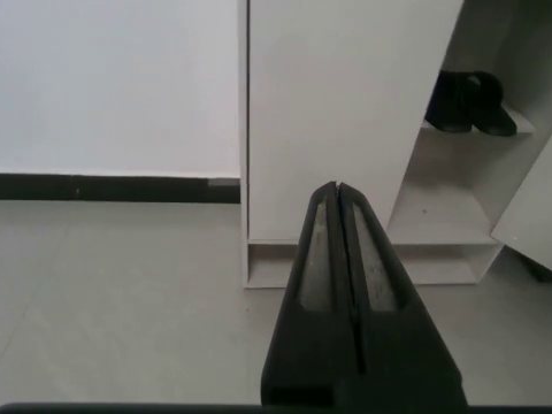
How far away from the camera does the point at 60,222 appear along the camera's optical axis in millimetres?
808

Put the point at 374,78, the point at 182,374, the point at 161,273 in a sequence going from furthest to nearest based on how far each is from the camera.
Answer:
the point at 161,273, the point at 182,374, the point at 374,78

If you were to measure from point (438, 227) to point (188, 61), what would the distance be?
1.780 ft

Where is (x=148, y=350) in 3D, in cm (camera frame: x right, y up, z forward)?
(-20.4, -23.1, 62.1)

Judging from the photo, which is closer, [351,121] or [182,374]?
[351,121]

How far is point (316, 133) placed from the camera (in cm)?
47.9

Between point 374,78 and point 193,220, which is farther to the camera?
point 193,220

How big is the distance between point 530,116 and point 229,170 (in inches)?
22.75

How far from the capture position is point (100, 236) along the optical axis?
2.583 feet

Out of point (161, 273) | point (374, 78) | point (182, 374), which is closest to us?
point (374, 78)

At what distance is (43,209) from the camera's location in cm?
82.6

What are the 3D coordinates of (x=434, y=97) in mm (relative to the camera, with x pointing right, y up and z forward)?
(251, 175, 582)

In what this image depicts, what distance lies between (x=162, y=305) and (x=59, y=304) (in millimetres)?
174

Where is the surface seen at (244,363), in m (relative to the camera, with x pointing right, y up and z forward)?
(-0.050, -0.253, 0.609)

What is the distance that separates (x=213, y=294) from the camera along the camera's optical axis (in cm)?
70.1

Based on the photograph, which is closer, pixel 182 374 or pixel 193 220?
pixel 182 374

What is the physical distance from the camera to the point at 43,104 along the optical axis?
2.398 ft

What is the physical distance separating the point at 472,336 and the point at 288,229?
40.5cm

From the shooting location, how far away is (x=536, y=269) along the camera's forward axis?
769 millimetres

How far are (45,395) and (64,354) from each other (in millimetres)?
60

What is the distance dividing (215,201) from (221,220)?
5.9cm

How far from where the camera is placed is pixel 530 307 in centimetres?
71.0

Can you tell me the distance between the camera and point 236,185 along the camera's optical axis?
849mm
